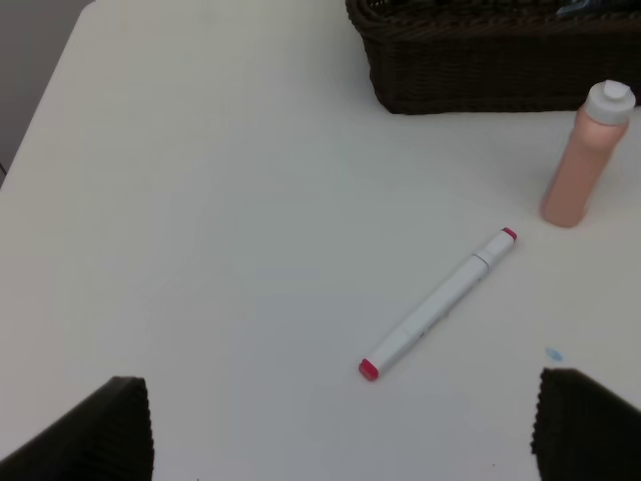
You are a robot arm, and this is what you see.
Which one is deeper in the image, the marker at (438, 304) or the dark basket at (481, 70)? The dark basket
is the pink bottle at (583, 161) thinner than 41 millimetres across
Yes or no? Yes
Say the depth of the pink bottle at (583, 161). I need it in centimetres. 37.7 centimetres
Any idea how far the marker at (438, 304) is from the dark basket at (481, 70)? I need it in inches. 7.4 inches
